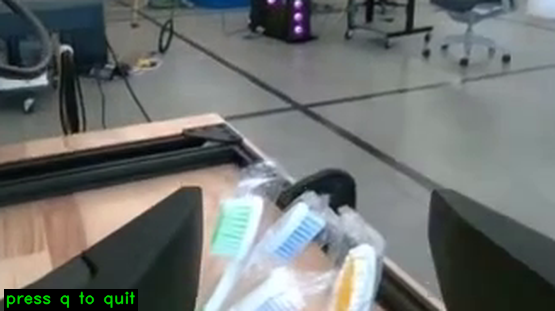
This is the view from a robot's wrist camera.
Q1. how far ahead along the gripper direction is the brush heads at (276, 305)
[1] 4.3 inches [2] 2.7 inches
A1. 2

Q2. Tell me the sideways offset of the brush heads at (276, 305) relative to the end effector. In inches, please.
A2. Left: 0.2 inches

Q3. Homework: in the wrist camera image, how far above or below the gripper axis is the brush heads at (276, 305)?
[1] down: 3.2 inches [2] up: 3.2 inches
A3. 1

